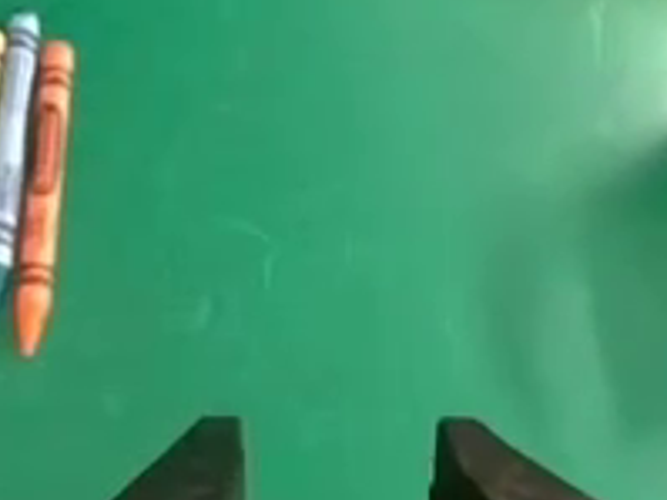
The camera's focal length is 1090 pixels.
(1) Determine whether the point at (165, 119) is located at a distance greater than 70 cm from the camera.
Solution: no
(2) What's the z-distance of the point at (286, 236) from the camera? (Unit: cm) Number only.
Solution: 31.8
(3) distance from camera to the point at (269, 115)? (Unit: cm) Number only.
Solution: 33.3
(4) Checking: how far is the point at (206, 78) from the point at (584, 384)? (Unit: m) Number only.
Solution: 0.148
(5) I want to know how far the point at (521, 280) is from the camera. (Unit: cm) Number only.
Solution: 34.5
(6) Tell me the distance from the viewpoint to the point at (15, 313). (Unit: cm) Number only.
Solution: 27.6
